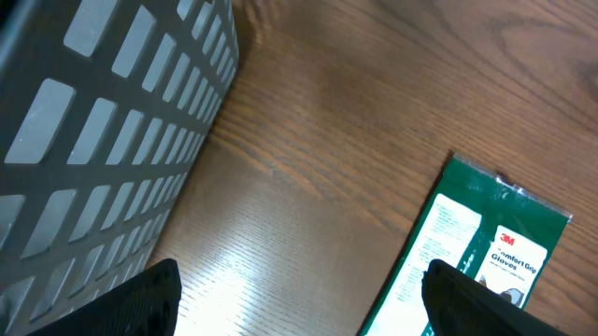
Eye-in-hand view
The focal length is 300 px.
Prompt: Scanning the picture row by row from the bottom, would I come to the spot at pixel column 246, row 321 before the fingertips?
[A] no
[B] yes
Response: B

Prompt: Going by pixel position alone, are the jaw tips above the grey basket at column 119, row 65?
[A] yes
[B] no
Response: B

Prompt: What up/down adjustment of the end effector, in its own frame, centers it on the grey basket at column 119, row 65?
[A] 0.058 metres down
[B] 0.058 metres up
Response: B

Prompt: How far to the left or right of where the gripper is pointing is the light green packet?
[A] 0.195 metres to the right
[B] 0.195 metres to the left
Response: A

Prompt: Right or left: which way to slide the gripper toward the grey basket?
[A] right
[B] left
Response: B

